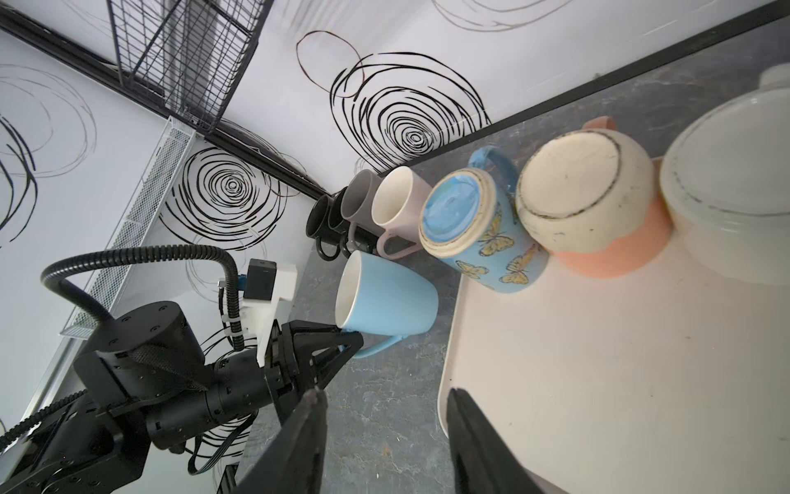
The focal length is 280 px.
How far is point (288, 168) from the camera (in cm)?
81.5
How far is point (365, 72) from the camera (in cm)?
44.9
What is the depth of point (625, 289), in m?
0.226
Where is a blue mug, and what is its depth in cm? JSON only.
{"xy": [473, 234], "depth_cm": 22.3}
